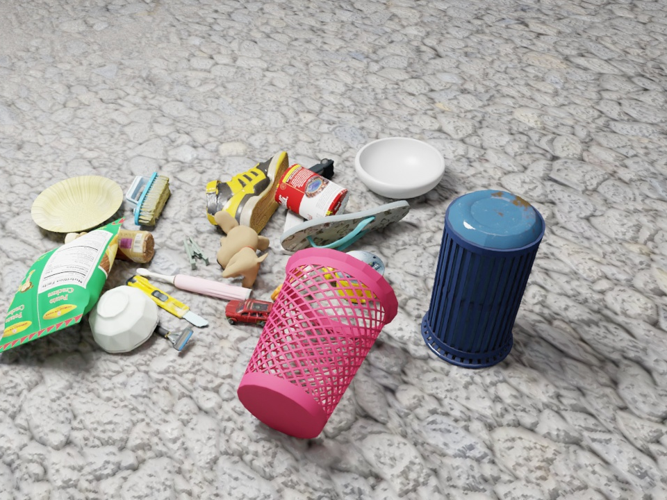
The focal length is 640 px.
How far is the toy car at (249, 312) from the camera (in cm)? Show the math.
Edge pixels: (225, 307), (271, 311)
Physical span parallel to the image plane: about 7.7 cm
Span in the image = sqrt((271 - 225)^2 + (311 - 307)^2) = 46 px
Distance = focal length * physical span / span in the image = 640 * 7.7 / 46 = 107.1 cm
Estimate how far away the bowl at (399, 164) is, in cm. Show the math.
Edge pixels: (354, 168), (445, 168)
Physical span parallel to the image plane: about 18.3 cm
Span in the image = 445 - 354 = 91 px
Distance = focal length * physical span / span in the image = 640 * 18.3 / 91 = 128.7 cm
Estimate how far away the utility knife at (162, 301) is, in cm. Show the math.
Edge pixels: (130, 278), (205, 327)
Physical span parallel to the image plane: about 15.7 cm
Span in the image = sqrt((205 - 130)^2 + (327 - 278)^2) = 90 px
Distance = focal length * physical span / span in the image = 640 * 15.7 / 90 = 111.6 cm
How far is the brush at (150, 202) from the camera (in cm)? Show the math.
Edge pixels: (153, 172), (153, 226)
Physical span parallel to the image plane: about 10.9 cm
Span in the image = 226 - 172 = 54 px
Distance = focal length * physical span / span in the image = 640 * 10.9 / 54 = 129.2 cm
